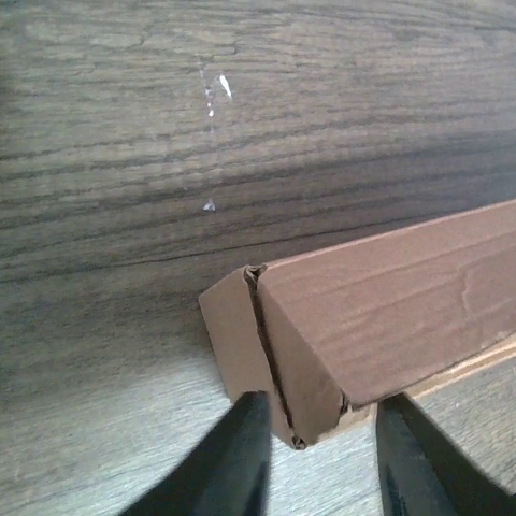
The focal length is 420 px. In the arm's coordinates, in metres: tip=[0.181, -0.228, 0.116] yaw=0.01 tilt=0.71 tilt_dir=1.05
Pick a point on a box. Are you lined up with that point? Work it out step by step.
Box: pixel (337, 328)
Spot straight below the gripper: (324, 415)
Gap right in the image ≈ 0.003 m
Gap up in the image ≈ 0.019 m
Image right, in the arm's axes = (cos(yaw), sin(yaw)) = (cos(0.01), sin(0.01)) = (1.000, 0.010)
Image up, in the arm's axes = (-sin(yaw), cos(yaw)) = (-0.010, 1.000)
Move = gap right × image right + gap up × image up = 0.003 × (1.000, 0.010) + 0.019 × (-0.010, 1.000) = (0.003, 0.019) m
New position = tip + move = (0.181, -0.228) + (0.003, 0.019) = (0.184, -0.209) m
Length of the move = √(0.003² + 0.019²) = 0.019 m
Lined up (within 0.02 m)? 0.019 < 0.02, so yes
